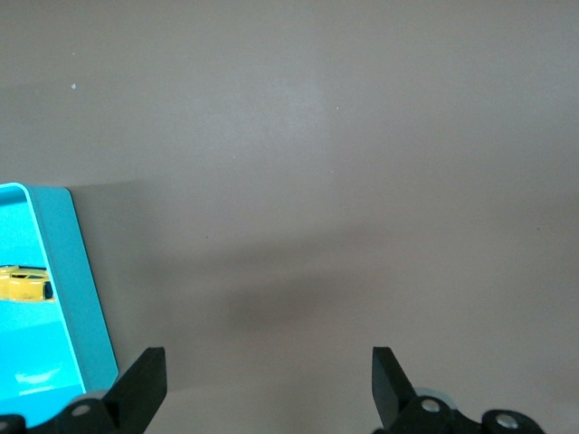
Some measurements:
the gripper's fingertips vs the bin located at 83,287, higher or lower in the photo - Lower
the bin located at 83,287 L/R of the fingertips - Left
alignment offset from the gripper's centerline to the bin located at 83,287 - 0.28 meters left / 0.06 meters down
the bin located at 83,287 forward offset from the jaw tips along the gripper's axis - 0.32 meters
